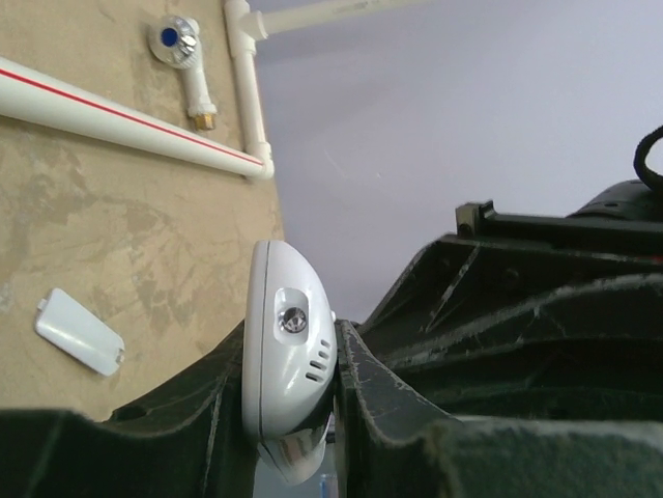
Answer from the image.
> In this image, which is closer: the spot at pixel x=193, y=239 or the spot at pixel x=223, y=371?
The spot at pixel x=223, y=371.
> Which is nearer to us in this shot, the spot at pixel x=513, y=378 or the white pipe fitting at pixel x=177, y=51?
The spot at pixel x=513, y=378.
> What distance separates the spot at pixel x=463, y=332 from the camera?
0.154m.
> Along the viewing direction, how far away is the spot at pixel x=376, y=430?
0.062m.
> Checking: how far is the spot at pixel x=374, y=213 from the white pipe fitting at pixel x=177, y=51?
0.476m.
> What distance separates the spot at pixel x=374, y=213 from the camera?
0.786m.
